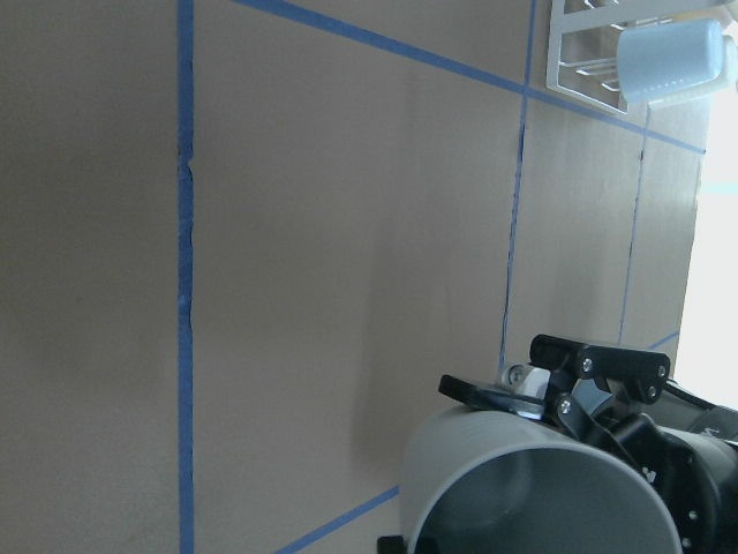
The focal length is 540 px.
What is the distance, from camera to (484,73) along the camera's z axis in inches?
20.45

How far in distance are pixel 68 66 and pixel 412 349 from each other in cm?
34.6

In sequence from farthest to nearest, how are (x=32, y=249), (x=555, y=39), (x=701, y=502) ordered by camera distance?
(x=555, y=39) → (x=32, y=249) → (x=701, y=502)

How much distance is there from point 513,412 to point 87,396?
225 millimetres

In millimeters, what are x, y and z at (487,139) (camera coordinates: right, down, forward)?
(118, -141, 537)

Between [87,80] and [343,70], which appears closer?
[87,80]

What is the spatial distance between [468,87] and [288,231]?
24.5 cm

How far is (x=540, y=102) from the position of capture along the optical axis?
23.71 inches

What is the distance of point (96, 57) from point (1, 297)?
0.421ft

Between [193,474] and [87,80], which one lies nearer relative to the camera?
[87,80]

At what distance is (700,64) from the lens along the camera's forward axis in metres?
0.534

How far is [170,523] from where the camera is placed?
1.118ft

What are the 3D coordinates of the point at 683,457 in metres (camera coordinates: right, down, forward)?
(0.143, 0.081, 0.243)

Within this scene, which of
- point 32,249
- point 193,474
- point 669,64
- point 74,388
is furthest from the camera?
point 669,64

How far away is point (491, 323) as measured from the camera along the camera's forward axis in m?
0.598

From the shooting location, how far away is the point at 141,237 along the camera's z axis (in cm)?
30.2

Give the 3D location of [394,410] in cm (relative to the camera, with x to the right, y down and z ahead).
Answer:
(2.3, 12.0, 49.4)

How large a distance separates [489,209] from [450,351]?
15.3cm

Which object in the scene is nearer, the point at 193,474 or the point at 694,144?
the point at 193,474

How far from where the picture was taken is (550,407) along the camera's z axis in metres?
0.243

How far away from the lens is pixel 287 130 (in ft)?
1.192

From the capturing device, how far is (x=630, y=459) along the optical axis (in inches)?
9.52
